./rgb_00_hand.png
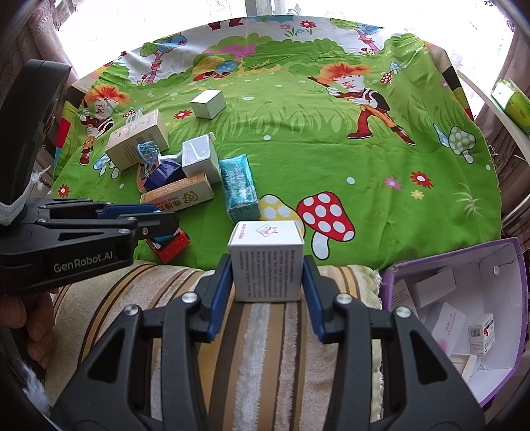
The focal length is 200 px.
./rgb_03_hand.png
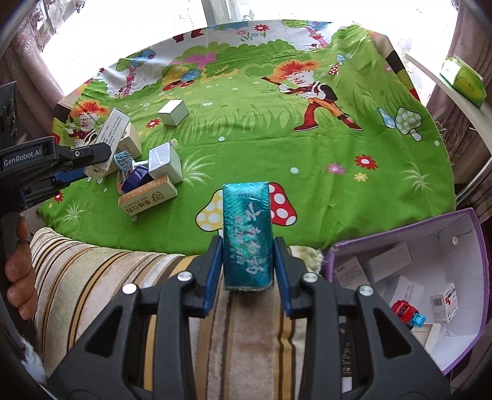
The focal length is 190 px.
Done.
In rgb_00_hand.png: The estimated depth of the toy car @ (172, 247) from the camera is 6.8 in.
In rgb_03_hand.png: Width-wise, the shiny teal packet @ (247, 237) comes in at 1.2 in.
